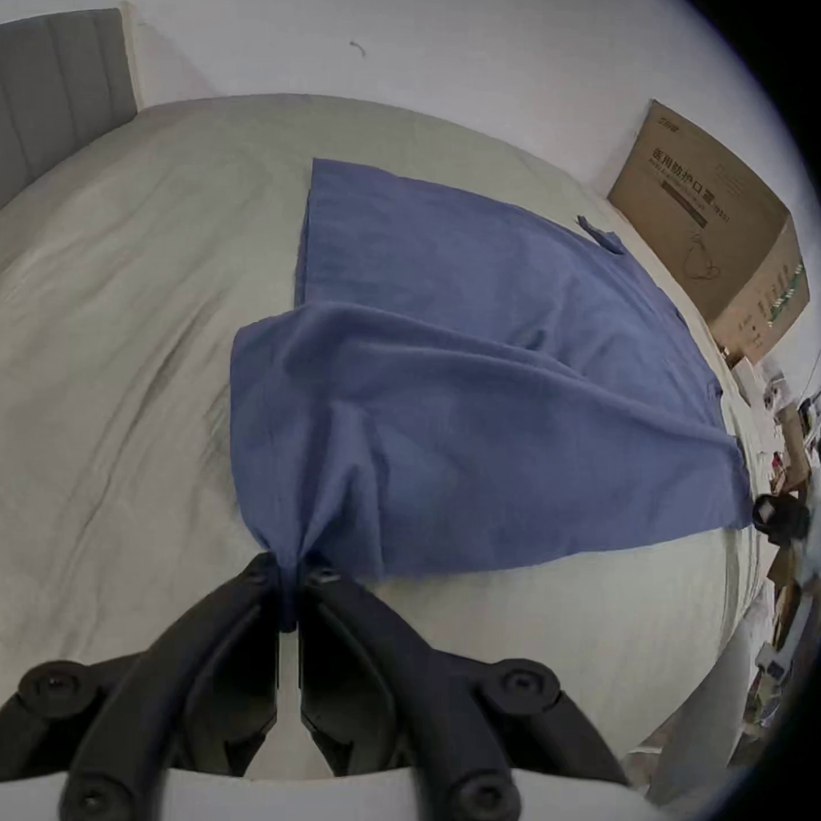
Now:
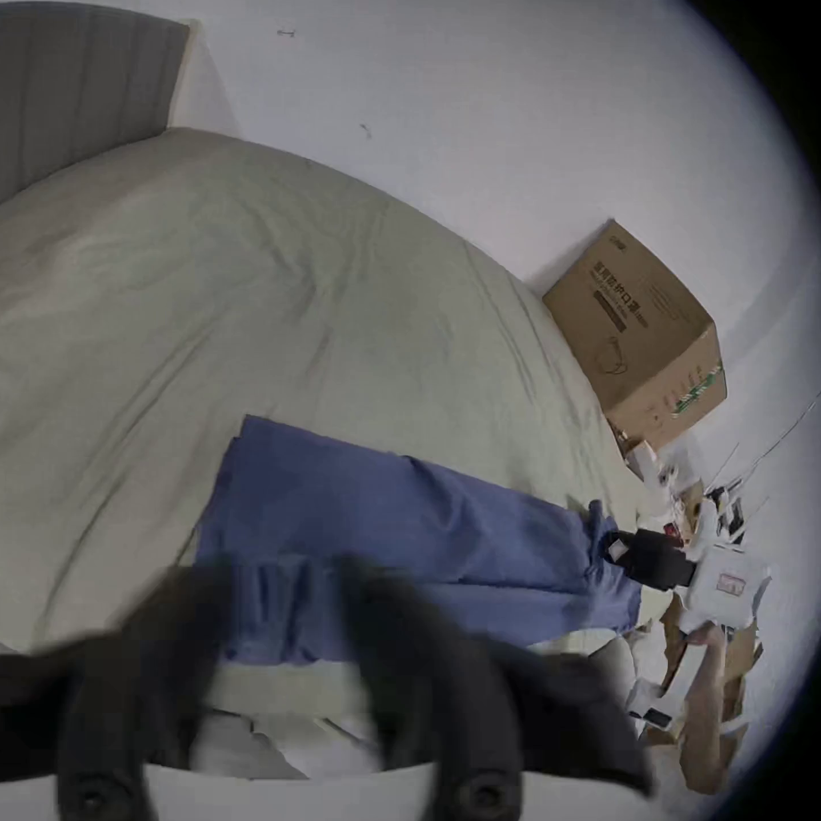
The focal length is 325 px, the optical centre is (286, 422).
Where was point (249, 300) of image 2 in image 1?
[250, 262]
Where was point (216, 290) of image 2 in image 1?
[199, 262]
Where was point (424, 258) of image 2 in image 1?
[478, 166]
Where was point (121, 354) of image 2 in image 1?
[65, 406]
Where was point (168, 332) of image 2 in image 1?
[127, 349]
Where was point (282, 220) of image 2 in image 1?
[285, 154]
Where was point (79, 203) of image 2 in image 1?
[33, 217]
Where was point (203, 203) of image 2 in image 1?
[178, 164]
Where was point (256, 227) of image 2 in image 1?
[251, 168]
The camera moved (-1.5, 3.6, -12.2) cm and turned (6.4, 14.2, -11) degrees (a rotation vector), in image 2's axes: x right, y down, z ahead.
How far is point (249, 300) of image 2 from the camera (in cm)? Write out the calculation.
Match in image 1: (250, 262)
Lens distortion: too large to triangulate
Depth by eye ≈ 32.0 cm
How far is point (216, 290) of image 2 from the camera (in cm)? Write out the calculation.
Match in image 1: (199, 262)
Lens distortion: too large to triangulate
Depth by eye ≈ 31.3 cm
